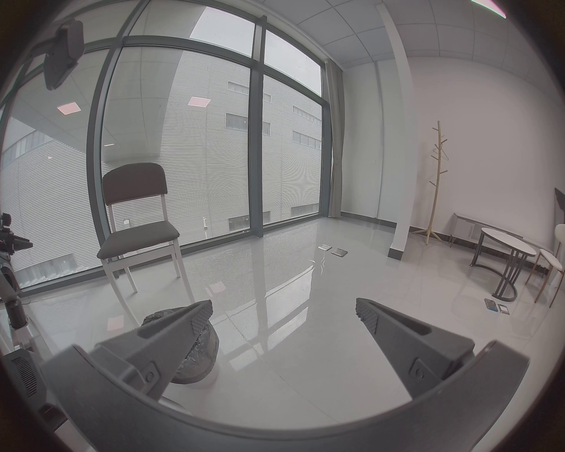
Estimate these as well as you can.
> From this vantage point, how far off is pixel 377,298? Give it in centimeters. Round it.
80 cm
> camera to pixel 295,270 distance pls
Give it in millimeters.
1130 mm
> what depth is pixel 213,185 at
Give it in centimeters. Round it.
142 cm
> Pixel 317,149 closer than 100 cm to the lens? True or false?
false
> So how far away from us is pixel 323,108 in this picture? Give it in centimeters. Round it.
224 cm
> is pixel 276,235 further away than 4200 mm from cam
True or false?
false
